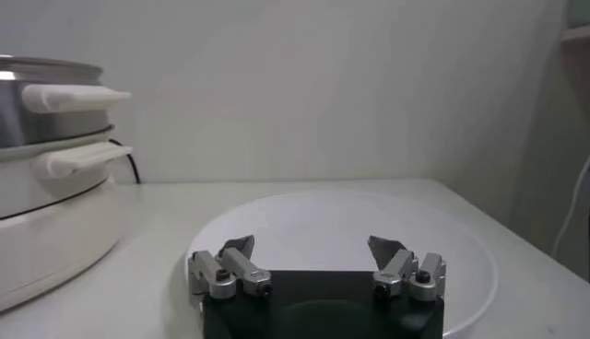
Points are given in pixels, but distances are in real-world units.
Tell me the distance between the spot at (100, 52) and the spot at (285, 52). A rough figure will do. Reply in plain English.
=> Estimated: 364 mm.
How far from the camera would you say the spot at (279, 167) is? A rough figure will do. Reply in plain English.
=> It's roughly 641 mm from the lens.
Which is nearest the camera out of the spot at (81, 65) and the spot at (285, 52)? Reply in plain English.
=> Closer: the spot at (81, 65)
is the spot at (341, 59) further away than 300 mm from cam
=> yes
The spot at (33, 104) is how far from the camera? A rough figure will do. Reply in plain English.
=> Around 259 mm.
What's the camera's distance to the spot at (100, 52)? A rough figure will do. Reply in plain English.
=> 589 mm from the camera.
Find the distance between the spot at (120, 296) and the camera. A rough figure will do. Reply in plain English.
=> The depth is 291 mm.
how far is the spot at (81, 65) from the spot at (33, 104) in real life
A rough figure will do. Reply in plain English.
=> About 72 mm, straight-line.
